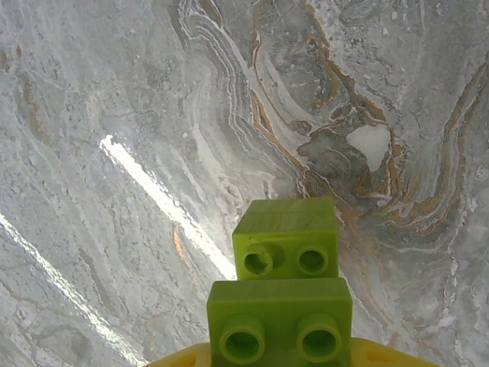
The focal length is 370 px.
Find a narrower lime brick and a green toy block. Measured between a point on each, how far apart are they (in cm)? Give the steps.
Narrower lime brick: at (285, 241), depth ≈ 10.0 cm
Green toy block: at (280, 314), depth ≈ 7.7 cm
Gap in the image plane ≈ 1.4 cm
Depth gap = 10.0 - 7.7 = 2.3 cm
Distance = √(gap in the image plane² + depth gap²) = √(1.4² + 2.3²) = 2.7 cm
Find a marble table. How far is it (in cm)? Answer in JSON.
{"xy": [463, 136], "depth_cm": 16.5}
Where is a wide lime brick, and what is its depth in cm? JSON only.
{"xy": [280, 357], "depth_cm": 7.9}
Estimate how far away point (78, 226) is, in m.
0.201
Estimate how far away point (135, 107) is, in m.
0.177
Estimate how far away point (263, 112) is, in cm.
17.1
